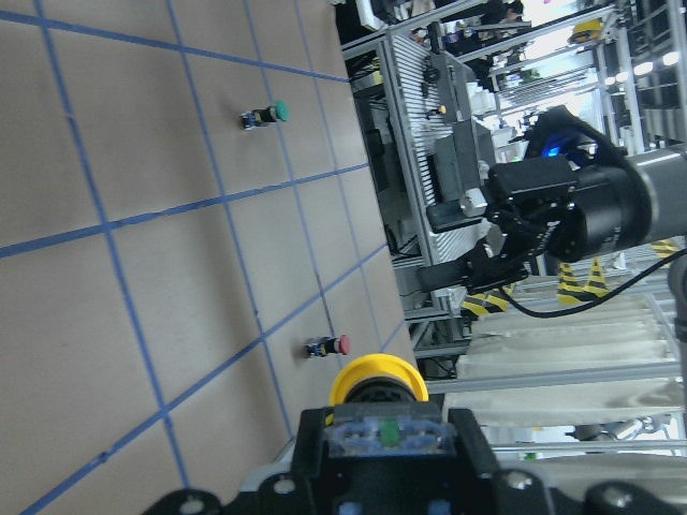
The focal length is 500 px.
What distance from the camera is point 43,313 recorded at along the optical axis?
50.6 centimetres

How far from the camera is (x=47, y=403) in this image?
49.5 centimetres

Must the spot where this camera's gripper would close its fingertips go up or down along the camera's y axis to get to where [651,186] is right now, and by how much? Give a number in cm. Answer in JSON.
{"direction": "up", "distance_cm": 11.2}

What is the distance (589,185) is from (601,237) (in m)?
0.040

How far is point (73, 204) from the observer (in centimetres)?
56.1

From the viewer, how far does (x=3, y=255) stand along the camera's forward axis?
0.481 metres

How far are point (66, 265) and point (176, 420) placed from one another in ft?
0.791

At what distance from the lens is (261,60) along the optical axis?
1.002m

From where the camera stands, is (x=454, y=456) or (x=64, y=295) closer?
(x=454, y=456)

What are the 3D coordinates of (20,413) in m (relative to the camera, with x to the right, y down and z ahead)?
(-0.309, 0.146, 0.470)

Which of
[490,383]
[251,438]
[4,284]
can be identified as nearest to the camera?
[4,284]

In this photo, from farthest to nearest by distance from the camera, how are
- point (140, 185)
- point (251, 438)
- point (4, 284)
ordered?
point (251, 438), point (140, 185), point (4, 284)

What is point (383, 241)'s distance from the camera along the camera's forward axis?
1489 mm

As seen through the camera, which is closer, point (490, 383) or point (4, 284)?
point (4, 284)

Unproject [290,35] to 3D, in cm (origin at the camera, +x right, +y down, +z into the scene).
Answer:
(-12.9, -51.2, 113.8)

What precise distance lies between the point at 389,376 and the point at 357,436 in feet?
0.163

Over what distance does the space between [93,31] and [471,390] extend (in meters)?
1.434

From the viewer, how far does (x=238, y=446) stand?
0.746 m

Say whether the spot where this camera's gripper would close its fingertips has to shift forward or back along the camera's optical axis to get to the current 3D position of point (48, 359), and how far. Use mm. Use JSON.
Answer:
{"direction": "forward", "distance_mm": 343}

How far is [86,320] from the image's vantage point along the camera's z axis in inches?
21.62

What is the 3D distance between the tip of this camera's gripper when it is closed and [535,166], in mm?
245

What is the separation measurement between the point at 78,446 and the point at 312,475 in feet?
1.647

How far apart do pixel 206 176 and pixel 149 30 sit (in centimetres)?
22.1

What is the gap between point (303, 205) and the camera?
3.479ft

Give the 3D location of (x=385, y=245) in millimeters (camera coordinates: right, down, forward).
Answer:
(118, -43, 1496)

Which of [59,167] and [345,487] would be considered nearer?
[345,487]

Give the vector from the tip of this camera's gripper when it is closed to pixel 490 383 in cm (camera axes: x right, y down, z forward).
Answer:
(46.3, 35.5, 149.2)
